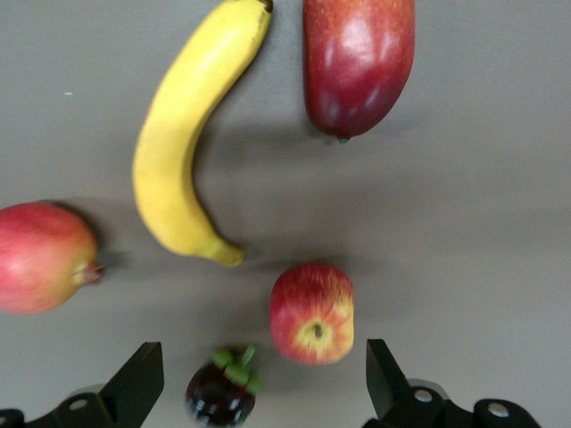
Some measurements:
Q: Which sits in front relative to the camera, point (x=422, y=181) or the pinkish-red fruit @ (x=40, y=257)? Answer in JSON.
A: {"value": "pinkish-red fruit @ (x=40, y=257)"}
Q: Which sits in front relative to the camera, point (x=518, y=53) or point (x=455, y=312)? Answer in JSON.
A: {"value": "point (x=518, y=53)"}
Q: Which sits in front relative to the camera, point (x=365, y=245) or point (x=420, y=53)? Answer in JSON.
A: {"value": "point (x=420, y=53)"}
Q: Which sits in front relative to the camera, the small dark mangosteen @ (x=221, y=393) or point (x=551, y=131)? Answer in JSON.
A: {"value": "point (x=551, y=131)"}
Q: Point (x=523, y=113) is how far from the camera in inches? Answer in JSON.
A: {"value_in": 9.5}
